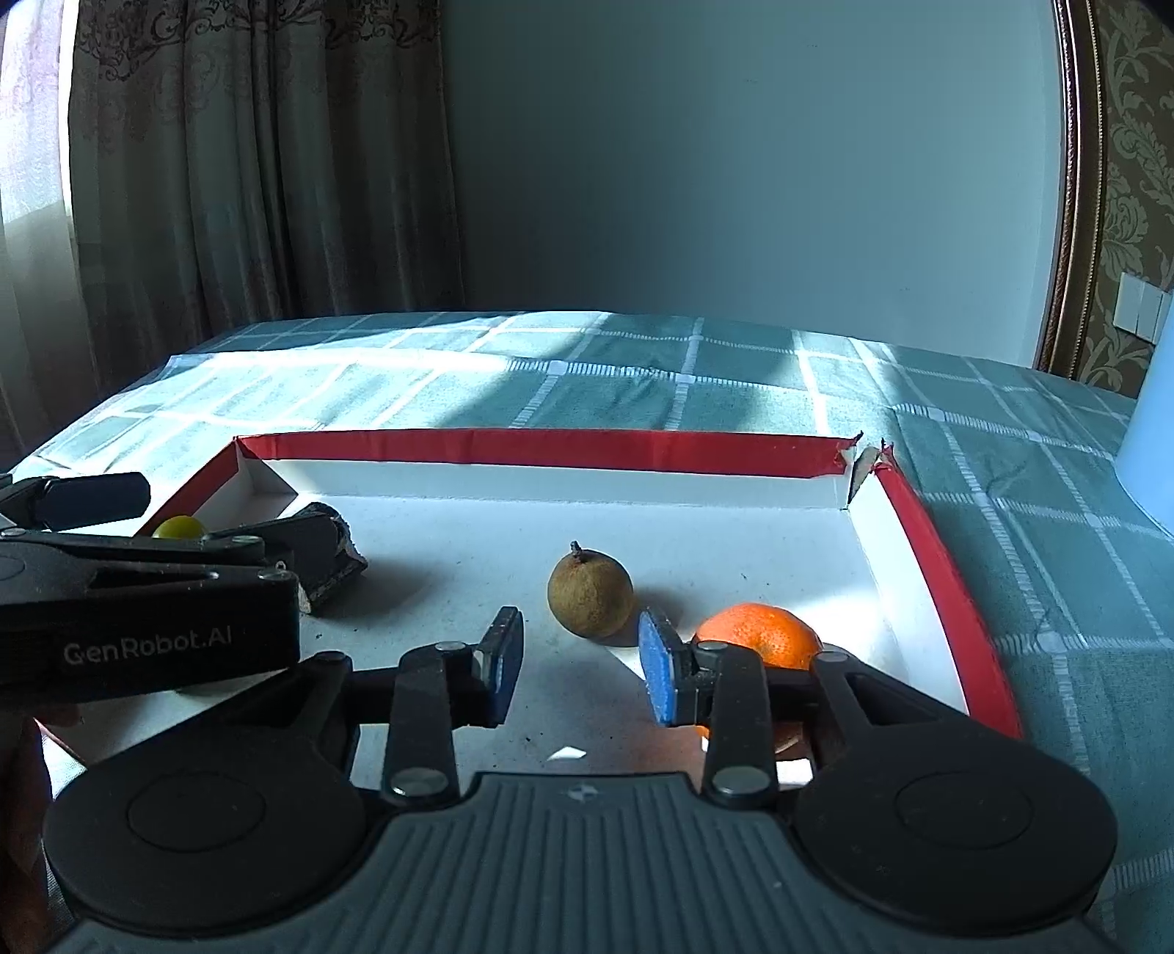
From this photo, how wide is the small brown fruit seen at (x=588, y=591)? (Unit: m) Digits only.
0.029
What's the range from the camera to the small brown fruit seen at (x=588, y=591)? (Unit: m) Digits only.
0.175
